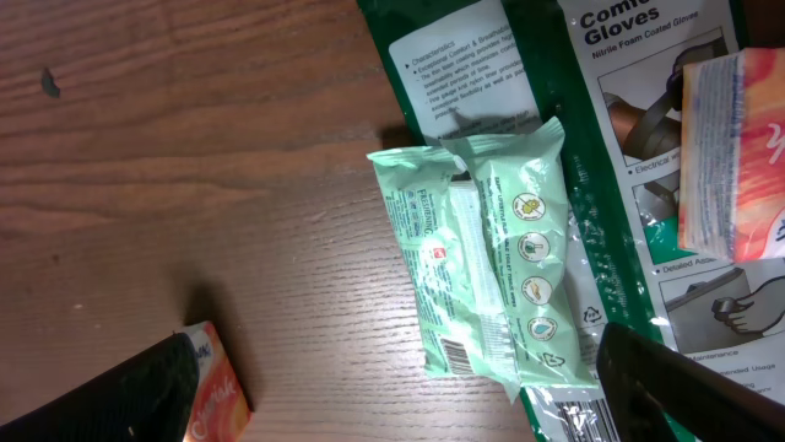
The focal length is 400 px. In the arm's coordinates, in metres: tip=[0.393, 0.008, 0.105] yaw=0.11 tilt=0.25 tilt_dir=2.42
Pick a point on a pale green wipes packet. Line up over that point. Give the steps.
Pale green wipes packet: at (487, 260)
Spot straight below the gripper: (423, 250)
Error right in the picture ~ 0.028 m
Error up in the picture ~ -0.002 m
Picture right, in the arm's axes = (cos(yaw), sin(yaw)) = (cos(0.11), sin(0.11)) = (0.994, 0.110)
Picture up, in the arm's axes = (-sin(yaw), cos(yaw)) = (-0.110, 0.994)
Move = error right * picture right + error up * picture up = 0.028 * (0.994, 0.110) + (-0.002) * (-0.110, 0.994) = (0.028, 0.001) m
New position = tip + move = (0.393, 0.008) + (0.028, 0.001) = (0.421, 0.009) m
Distance to move = sqrt(0.028**2 + 0.001**2) = 0.028 m
Lined up before the move (within 0.02 m)? 0.028 >= 0.02, so no
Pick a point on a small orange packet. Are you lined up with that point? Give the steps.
Small orange packet: at (211, 395)
Spot straight below the gripper: (423, 250)
Error right in the picture ~ -0.119 m
Error up in the picture ~ -0.097 m
Picture right, in the arm's axes = (cos(yaw), sin(yaw)) = (cos(0.11), sin(0.11)) = (0.994, 0.110)
Picture up, in the arm's axes = (-sin(yaw), cos(yaw)) = (-0.110, 0.994)
Move = error right * picture right + error up * picture up = -0.119 * (0.994, 0.110) + (-0.097) * (-0.110, 0.994) = (-0.108, -0.110) m
New position = tip + move = (0.393, 0.008) + (-0.108, -0.110) = (0.285, -0.102) m
Distance to move = sqrt((-0.108)**2 + (-0.110)**2) = 0.154 m
Lined up (within 0.02 m)? 0.154 >= 0.02, so no
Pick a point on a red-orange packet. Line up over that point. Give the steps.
Red-orange packet: at (732, 156)
Spot straight below the gripper: (423, 250)
Error right in the picture ~ 0.109 m
Error up in the picture ~ 0.045 m
Picture right, in the arm's axes = (cos(yaw), sin(yaw)) = (cos(0.11), sin(0.11)) = (0.994, 0.110)
Picture up, in the arm's axes = (-sin(yaw), cos(yaw)) = (-0.110, 0.994)
Move = error right * picture right + error up * picture up = 0.109 * (0.994, 0.110) + 0.045 * (-0.110, 0.994) = (0.103, 0.057) m
New position = tip + move = (0.393, 0.008) + (0.103, 0.057) = (0.496, 0.065) m
Distance to move = sqrt(0.103**2 + 0.057**2) = 0.118 m
Lined up before the move (within 0.02 m)? 0.118 >= 0.02, so no
